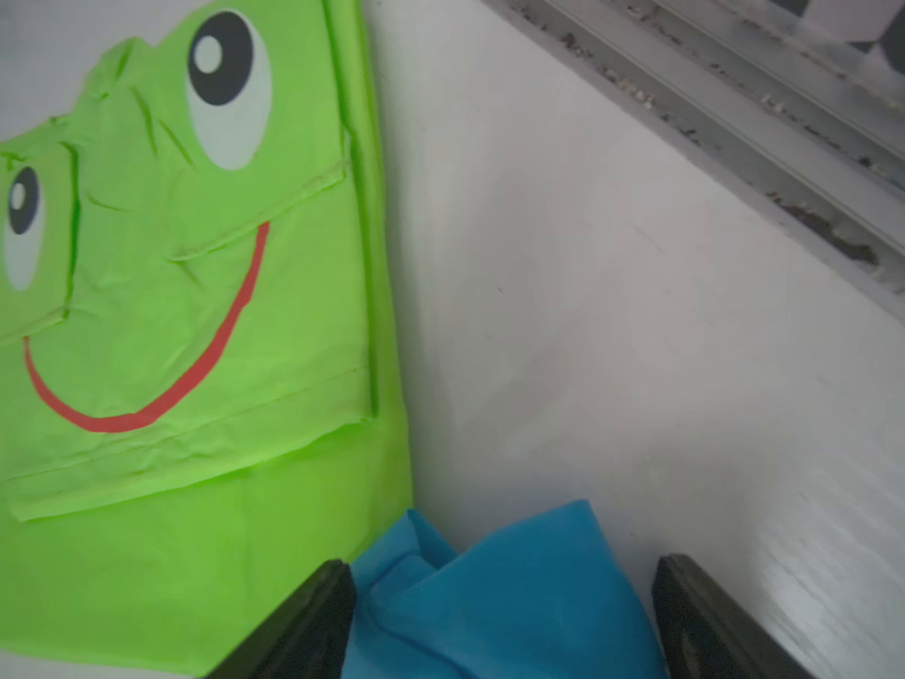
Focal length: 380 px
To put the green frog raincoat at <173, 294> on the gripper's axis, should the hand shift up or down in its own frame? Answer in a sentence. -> In the gripper frame, the vertical direction toward the green frog raincoat at <173, 294> is up.
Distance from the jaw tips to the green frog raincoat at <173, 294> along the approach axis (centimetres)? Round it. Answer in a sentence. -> The gripper's remaining advance to be level with the green frog raincoat at <173, 294> is 7 centimetres.
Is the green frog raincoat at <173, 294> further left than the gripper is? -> Yes
